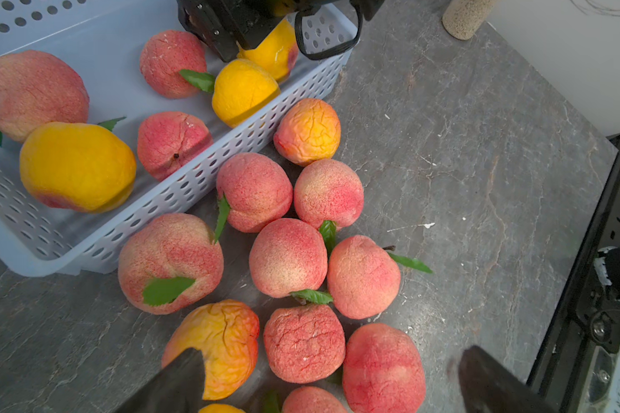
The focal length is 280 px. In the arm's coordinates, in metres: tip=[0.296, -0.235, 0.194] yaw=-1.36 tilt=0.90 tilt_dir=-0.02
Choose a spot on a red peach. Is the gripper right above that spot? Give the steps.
Red peach: pixel (173, 134)
Going straight down, the gripper lands at: (283, 340)
Error right in the picture ≈ -0.105 m
Error up in the picture ≈ 0.154 m
Picture right, in the arm's axes = (cos(yaw), sin(yaw)) = (cos(-1.36), sin(-1.36)) = (0.209, -0.978)
Picture up, in the arm's axes = (-sin(yaw), cos(yaw)) = (0.978, 0.209)
Move = error right × picture right + error up × picture up = -0.105 × (0.209, -0.978) + 0.154 × (0.978, 0.209) = (0.129, 0.135) m
New position = tip + move = (0.296, -0.235) + (0.129, 0.135) = (0.425, -0.100) m
Length of the move = √(0.129² + 0.135²) = 0.187 m
Lined up (within 0.02 m)? 0.187 ≥ 0.02, so no
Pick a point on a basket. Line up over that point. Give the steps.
Basket: pixel (79, 4)
Going straight down, the gripper lands at: (283, 340)
Error right in the picture ≈ -0.234 m
Error up in the picture ≈ 0.310 m
Picture right, in the arm's axes = (cos(yaw), sin(yaw)) = (cos(-1.36), sin(-1.36)) = (0.209, -0.978)
Picture up, in the arm's axes = (-sin(yaw), cos(yaw)) = (0.978, 0.209)
Move = error right × picture right + error up × picture up = -0.234 × (0.209, -0.978) + 0.310 × (0.978, 0.209) = (0.254, 0.294) m
New position = tip + move = (0.296, -0.235) + (0.254, 0.294) = (0.550, 0.059) m
Length of the move = √(0.254² + 0.294²) = 0.389 m
Lined up before the move (within 0.02 m)? 0.389 ≥ 0.02, so no
